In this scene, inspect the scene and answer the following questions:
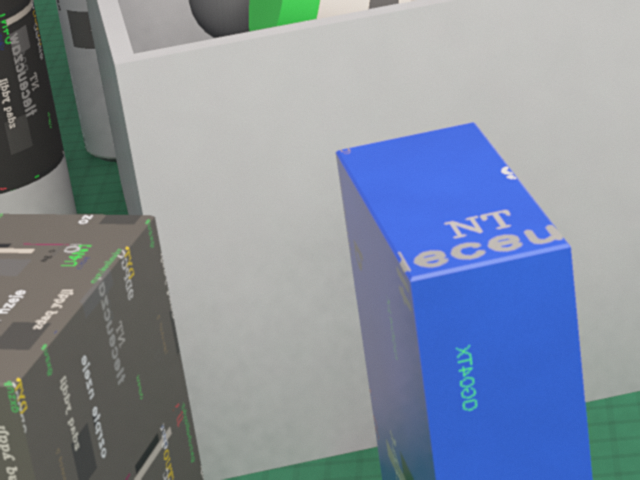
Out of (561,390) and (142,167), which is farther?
(142,167)

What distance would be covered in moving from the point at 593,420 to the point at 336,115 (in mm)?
158

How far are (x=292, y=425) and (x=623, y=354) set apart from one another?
0.129 m

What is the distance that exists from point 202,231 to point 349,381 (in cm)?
8.5

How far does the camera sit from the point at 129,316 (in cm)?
59.3

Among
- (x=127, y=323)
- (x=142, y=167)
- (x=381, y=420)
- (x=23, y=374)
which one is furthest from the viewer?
(x=142, y=167)

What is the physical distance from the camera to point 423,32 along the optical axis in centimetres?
72.2

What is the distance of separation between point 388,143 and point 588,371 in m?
0.216

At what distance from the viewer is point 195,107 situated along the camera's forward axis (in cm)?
71.8

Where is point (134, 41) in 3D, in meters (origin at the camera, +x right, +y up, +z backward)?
(-0.091, 0.097, -1.012)

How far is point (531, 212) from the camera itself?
55.2cm

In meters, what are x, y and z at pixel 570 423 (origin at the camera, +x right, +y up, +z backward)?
(0.067, -0.049, -0.554)

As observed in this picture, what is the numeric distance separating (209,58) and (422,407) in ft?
0.673

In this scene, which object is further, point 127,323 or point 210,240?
point 210,240

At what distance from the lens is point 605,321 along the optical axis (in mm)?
783

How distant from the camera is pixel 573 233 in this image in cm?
76.5

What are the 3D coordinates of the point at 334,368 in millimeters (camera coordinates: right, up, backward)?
(5, -48, -770)

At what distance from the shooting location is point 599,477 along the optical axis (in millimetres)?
747

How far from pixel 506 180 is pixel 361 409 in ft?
0.738

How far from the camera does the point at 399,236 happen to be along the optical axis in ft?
1.802

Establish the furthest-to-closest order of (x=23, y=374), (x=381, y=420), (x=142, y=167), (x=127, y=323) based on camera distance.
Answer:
(x=142, y=167) → (x=381, y=420) → (x=127, y=323) → (x=23, y=374)

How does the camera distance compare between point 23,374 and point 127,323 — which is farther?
point 127,323

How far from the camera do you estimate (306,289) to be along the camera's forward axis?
755 millimetres
